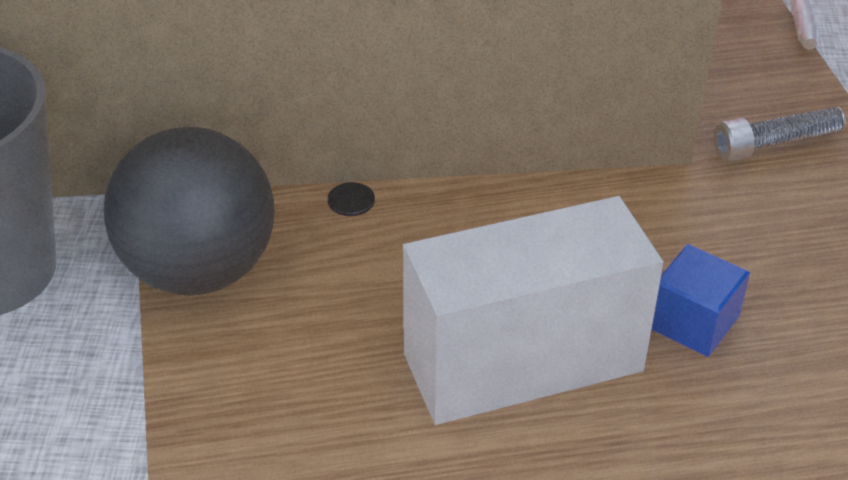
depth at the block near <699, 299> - 49.8 cm
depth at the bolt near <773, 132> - 59.5 cm
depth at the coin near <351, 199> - 57.6 cm
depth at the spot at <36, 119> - 48.3 cm
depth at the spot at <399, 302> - 53.4 cm
